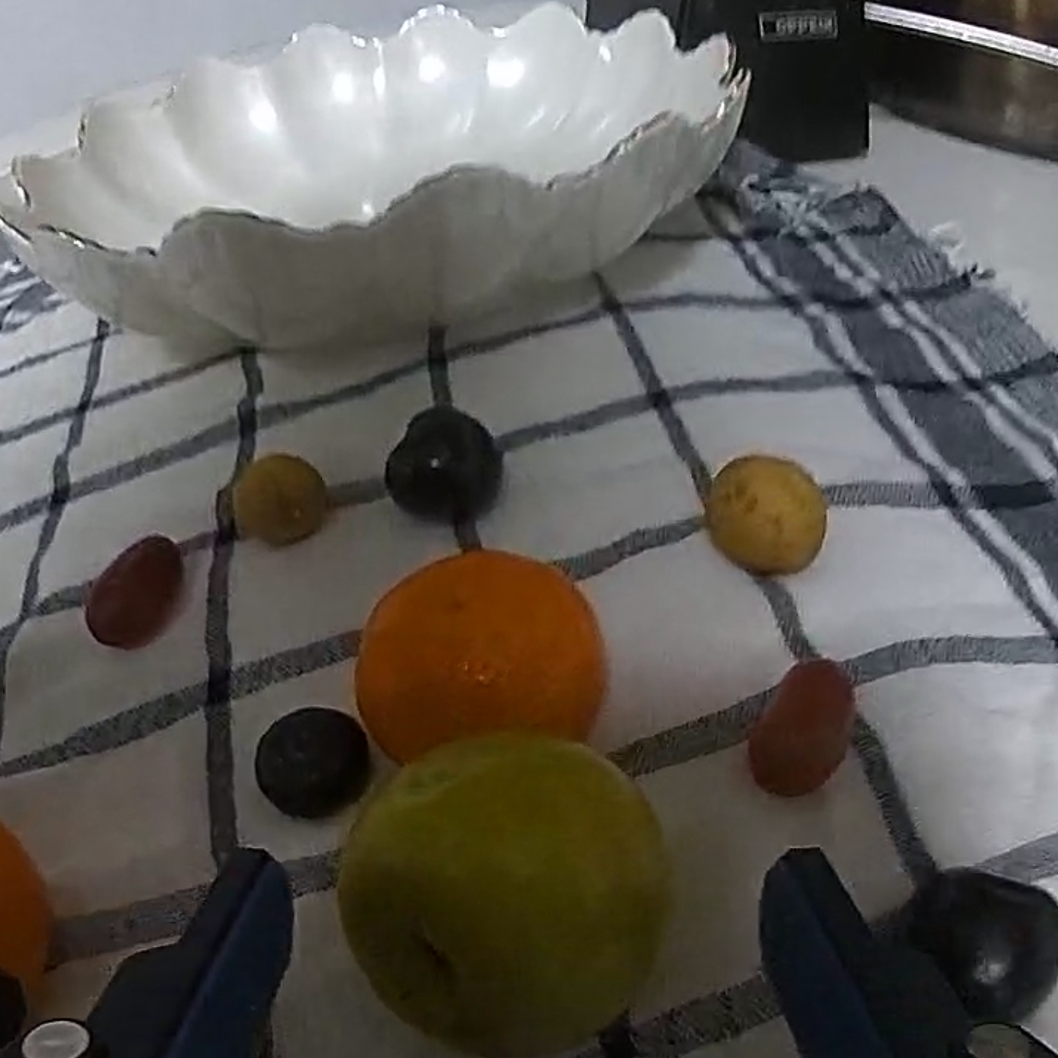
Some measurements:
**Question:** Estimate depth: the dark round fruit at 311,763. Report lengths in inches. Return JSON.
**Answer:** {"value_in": 6.5}

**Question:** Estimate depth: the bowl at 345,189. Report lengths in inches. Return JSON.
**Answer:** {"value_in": 14.8}

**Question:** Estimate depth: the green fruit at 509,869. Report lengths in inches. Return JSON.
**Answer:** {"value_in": 4.4}

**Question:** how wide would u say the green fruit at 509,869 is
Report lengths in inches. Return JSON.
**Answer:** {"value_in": 1.8}

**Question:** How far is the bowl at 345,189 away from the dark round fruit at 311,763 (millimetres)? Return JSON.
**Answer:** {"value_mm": 307}

